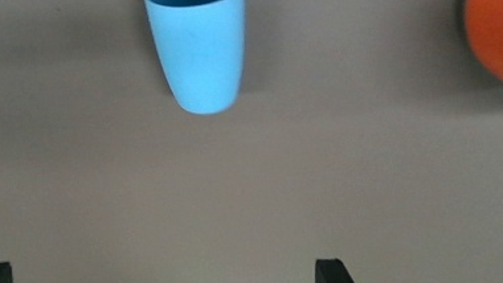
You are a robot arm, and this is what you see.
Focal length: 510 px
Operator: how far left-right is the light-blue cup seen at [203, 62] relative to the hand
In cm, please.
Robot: 1.6 cm right.
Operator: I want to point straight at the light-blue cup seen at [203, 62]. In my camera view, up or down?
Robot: Up.
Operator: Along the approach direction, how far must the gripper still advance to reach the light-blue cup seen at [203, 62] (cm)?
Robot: Around 24.7 cm.
